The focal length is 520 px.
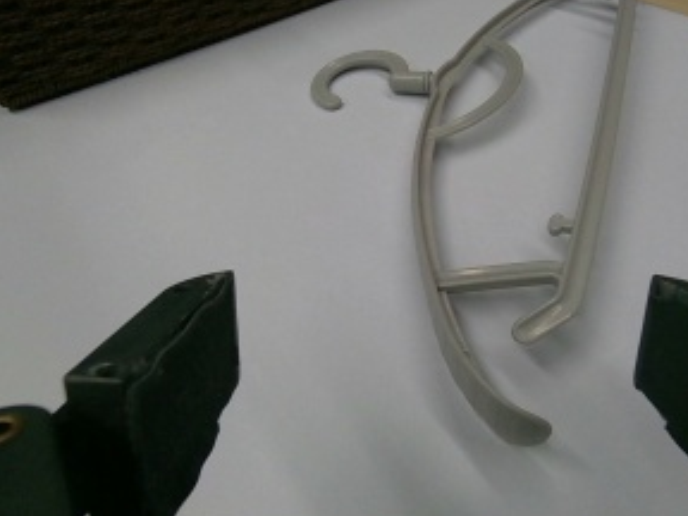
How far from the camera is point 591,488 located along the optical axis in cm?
15.7

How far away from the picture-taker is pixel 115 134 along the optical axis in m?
0.346

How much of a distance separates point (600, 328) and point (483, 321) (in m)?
0.045

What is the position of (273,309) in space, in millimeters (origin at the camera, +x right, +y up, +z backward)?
(-30, -22, -227)

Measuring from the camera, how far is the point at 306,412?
0.192m

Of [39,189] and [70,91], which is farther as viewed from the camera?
[70,91]

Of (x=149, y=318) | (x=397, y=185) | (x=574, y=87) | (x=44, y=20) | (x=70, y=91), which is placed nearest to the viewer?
(x=149, y=318)

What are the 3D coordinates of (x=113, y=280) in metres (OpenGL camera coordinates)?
(-0.109, -0.011, -0.255)

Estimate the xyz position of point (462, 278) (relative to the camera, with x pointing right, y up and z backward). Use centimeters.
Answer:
(4.7, -0.8, -20.4)

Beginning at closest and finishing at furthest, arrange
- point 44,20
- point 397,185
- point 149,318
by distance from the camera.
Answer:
point 149,318, point 397,185, point 44,20

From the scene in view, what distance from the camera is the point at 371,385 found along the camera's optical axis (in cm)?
19.5

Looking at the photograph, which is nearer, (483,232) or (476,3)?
(483,232)

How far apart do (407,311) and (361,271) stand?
1.22 inches

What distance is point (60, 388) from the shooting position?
218mm

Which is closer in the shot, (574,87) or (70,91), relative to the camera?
(574,87)

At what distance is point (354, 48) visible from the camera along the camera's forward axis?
1.250 feet

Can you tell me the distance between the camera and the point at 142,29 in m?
0.383

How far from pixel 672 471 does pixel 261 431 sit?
0.138 meters

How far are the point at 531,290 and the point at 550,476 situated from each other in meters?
0.077

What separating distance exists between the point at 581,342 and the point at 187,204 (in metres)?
0.207

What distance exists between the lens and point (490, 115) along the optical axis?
0.915 feet

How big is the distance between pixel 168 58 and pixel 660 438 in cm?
40.3

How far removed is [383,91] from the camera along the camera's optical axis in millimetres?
335
